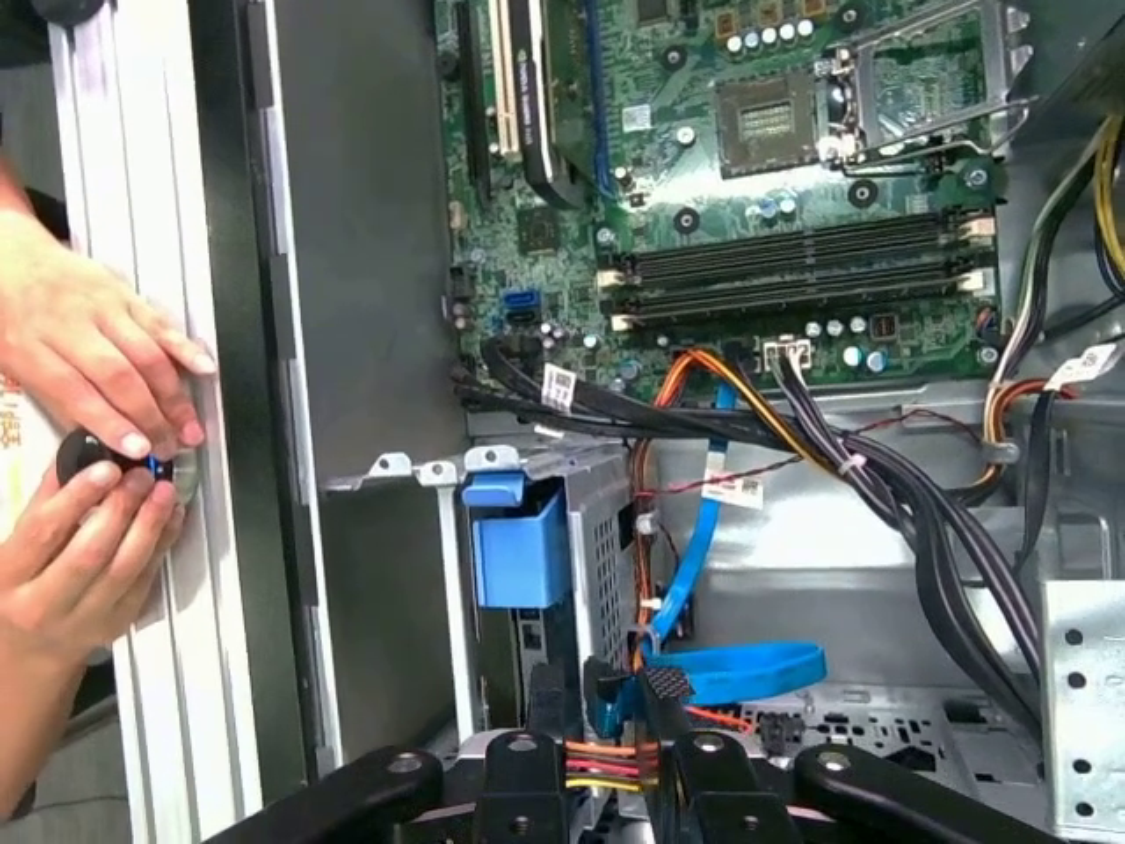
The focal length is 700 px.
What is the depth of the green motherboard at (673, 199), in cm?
31.4
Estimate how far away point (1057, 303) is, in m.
0.280
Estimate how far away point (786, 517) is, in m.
0.330
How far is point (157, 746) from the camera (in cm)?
46.8
